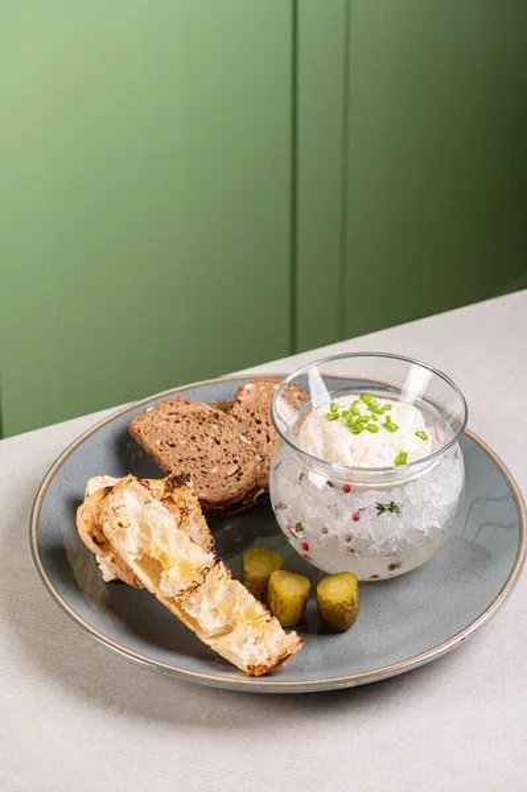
Q1. Could you tell me the width of the glass bowl seen at column 378, row 482? [mm] Tell me briefly.
A1. The glass bowl seen at column 378, row 482: about 99 millimetres.

Q2. Could you tell me the width of the green pickle seen at column 338, row 601? [mm] Tell me briefly.
A2. The green pickle seen at column 338, row 601: about 21 millimetres.

Q3. I wonder which is bigger, the green pickle seen at column 338, row 601 or the white cream spread seen at column 366, row 440. Tell me briefly.
A3. The white cream spread wins.

Q4. Not the pixel distance, the real one: how far is the glass bowl seen at column 378, row 482 from the white cream spread seen at column 366, row 440? [mm] Tell me briefly.
A4. ~29 millimetres

Q5. Measure the golden crusty bread seen at column 189, row 578 for me, longest side. [mm] Tell me briefly.
A5. 124 millimetres, roughly.

